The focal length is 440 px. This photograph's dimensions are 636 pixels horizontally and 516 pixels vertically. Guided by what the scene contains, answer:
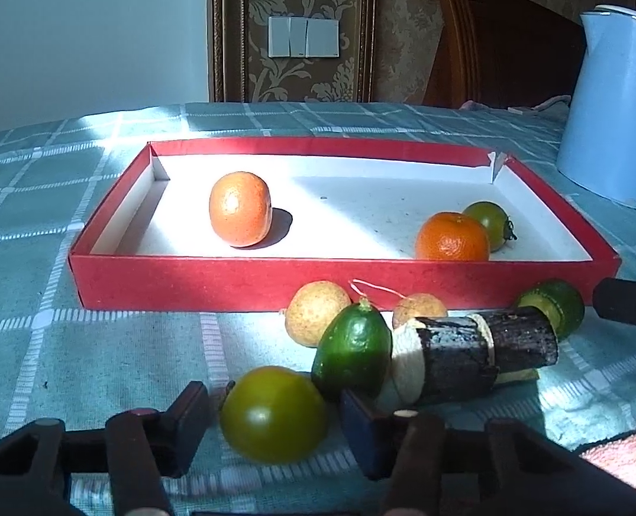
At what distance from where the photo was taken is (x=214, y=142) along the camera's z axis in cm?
35.2

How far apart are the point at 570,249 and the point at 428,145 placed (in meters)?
0.16

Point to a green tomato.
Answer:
(488, 217)

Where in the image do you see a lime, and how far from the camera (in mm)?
(552, 308), 192 mm

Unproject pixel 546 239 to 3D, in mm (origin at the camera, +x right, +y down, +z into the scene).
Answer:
(177, -16, 309)

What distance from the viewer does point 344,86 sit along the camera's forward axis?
0.98m

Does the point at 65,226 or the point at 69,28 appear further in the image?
the point at 69,28

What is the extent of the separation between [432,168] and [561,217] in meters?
0.13

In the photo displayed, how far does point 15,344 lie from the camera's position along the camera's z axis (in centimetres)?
17.8

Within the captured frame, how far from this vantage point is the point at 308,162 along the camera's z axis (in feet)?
1.20

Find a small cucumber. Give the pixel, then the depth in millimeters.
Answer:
(353, 350), 163 millimeters

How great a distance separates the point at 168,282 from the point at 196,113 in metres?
0.44

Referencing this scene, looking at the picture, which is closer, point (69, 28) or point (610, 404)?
point (610, 404)

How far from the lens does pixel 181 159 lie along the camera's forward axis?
351 millimetres

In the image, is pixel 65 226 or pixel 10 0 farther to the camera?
pixel 10 0

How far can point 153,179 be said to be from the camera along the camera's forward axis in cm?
35.1

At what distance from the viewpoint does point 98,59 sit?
71.2 cm

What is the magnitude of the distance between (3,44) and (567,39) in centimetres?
181.4

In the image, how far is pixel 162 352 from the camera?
0.19 meters

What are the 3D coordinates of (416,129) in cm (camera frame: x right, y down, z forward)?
(13.3, -17.2, 56.4)

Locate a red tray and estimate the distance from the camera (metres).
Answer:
[289,284], 0.204 metres
